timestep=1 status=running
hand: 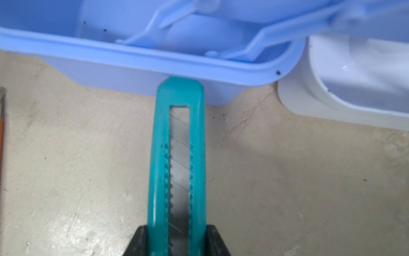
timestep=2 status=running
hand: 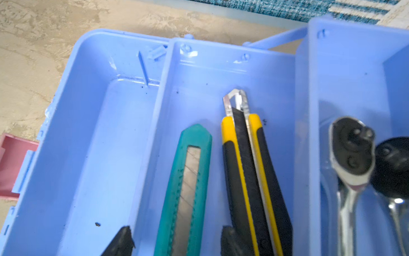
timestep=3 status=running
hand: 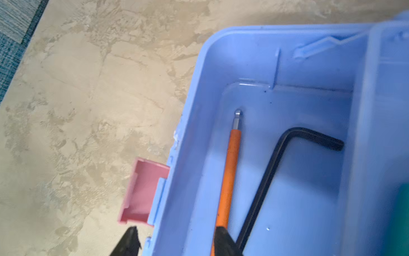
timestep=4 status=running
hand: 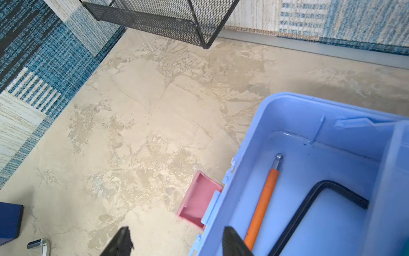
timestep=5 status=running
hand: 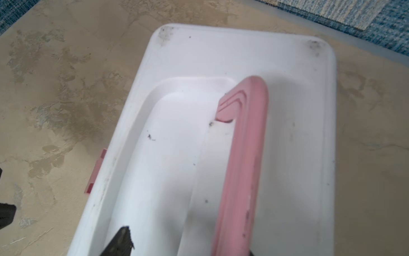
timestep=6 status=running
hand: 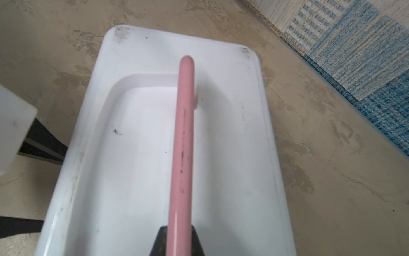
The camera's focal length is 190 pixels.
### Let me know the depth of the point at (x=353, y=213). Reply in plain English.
In this image, the depth of the point at (x=353, y=213) is roughly 28.3 cm.

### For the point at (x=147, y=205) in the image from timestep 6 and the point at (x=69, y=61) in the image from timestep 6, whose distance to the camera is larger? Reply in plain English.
Between the point at (x=147, y=205) in the image from timestep 6 and the point at (x=69, y=61) in the image from timestep 6, the more distant from the lens is the point at (x=69, y=61) in the image from timestep 6.

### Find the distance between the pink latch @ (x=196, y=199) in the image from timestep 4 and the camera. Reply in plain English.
The distance between the lens and the pink latch @ (x=196, y=199) in the image from timestep 4 is 19.4 cm.

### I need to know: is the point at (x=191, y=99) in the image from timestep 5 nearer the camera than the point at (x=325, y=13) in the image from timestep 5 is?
yes

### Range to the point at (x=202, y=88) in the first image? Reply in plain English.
The distance between the lens and the point at (x=202, y=88) in the first image is 9.4 cm.

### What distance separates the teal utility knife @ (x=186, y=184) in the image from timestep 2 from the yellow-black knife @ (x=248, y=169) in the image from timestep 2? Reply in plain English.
The distance from the teal utility knife @ (x=186, y=184) in the image from timestep 2 to the yellow-black knife @ (x=248, y=169) in the image from timestep 2 is 4.3 cm.

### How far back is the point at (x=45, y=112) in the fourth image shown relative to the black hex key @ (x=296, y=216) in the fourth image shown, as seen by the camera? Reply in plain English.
Subtracting the depth of the black hex key @ (x=296, y=216) in the fourth image shown from that of the point at (x=45, y=112) in the fourth image shown gives 24.9 cm.

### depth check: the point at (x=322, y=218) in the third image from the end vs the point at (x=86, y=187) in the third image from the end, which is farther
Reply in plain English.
Of the point at (x=322, y=218) in the third image from the end and the point at (x=86, y=187) in the third image from the end, the one farther from the camera is the point at (x=86, y=187) in the third image from the end.

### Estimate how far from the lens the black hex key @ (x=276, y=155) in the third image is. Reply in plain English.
The black hex key @ (x=276, y=155) in the third image has a depth from the camera of 18.4 cm.

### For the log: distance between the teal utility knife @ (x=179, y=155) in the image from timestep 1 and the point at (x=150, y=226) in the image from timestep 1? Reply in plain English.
The straight-line distance between the teal utility knife @ (x=179, y=155) in the image from timestep 1 and the point at (x=150, y=226) in the image from timestep 1 is 3.2 cm.

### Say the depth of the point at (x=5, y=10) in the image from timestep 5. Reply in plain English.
The point at (x=5, y=10) in the image from timestep 5 lies at roughly 38.7 cm from the camera.

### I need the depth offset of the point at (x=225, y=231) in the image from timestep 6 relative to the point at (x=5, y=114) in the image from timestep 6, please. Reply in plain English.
The depth of the point at (x=225, y=231) in the image from timestep 6 exceeds that of the point at (x=5, y=114) in the image from timestep 6 by 4.4 cm.

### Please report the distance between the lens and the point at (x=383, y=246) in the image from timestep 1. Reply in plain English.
From where the picture was taken, the point at (x=383, y=246) in the image from timestep 1 is about 15.6 cm away.

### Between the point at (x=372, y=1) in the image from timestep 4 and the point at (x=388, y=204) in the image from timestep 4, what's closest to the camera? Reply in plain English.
When the point at (x=372, y=1) in the image from timestep 4 and the point at (x=388, y=204) in the image from timestep 4 are compared by distance to the camera, the closer is the point at (x=388, y=204) in the image from timestep 4.

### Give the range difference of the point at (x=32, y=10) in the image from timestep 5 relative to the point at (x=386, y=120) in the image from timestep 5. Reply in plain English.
From the viewpoint, the point at (x=32, y=10) in the image from timestep 5 is farther than the point at (x=386, y=120) in the image from timestep 5 by approximately 11.3 cm.

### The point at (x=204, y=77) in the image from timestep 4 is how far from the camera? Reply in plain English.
Looking through the camera, the point at (x=204, y=77) in the image from timestep 4 is about 35.5 cm away.

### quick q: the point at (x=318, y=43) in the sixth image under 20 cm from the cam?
no

